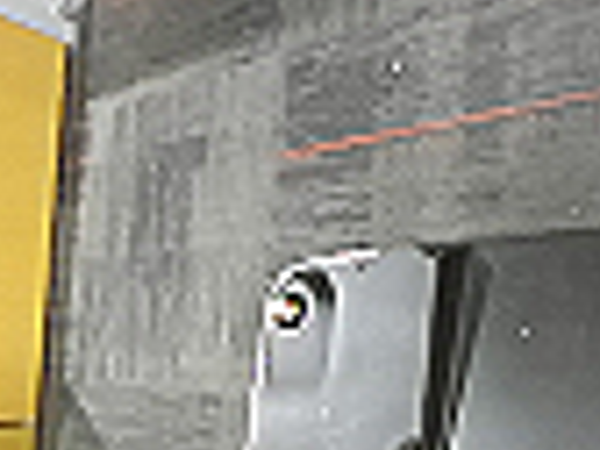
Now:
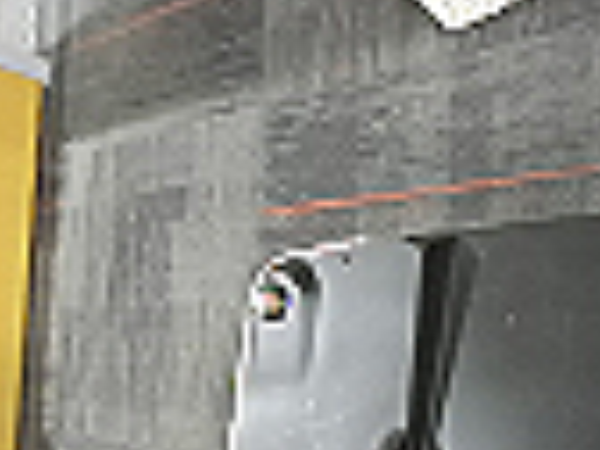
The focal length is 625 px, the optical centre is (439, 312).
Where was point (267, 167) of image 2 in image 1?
[286, 112]
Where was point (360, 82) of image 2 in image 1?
[378, 23]
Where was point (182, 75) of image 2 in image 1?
[204, 27]
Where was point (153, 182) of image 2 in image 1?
[175, 133]
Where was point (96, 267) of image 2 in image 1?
[118, 219]
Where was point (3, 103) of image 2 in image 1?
[30, 62]
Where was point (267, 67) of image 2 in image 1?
[288, 15]
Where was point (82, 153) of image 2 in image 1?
[104, 110]
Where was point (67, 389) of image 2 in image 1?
[89, 339]
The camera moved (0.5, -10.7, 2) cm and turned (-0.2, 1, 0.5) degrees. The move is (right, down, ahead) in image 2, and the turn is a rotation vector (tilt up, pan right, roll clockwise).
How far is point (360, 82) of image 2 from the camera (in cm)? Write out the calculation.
Match in image 1: (378, 23)
Lens distortion: small
Corrected for the turn = (378, 23) rotated by (0.2, -1, -0.5) degrees = (364, 20)
Disparity in y = 20 - 82 = -62 px
Pixels from centre = 20 - 312 = -292 px
Depth = (focal length * move down - pixels from centre * move ahead) / disparity = (625 * (-10.7) - (-292) * 2) / (-62) = (-6687.5 - (-584)) / (-62) = -6103.5 / (-62) = 98.4 cm
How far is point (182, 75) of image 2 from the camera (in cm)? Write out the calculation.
Match in image 1: (204, 27)
Lens distortion: small
Corrected for the turn = (204, 27) rotated by (0.2, -1, -0.5) degrees = (189, 25)
Disparity in y = 25 - 75 = -50 px
Pixels from centre = 25 - 312 = -287 px
Depth = (focal length * move down - pixels from centre * move ahead) / disparity = (625 * (-10.7) - (-287) * 2) / (-50) = (-6687.5 - (-574)) / (-50) = -6113.5 / (-50) = 122.3 cm
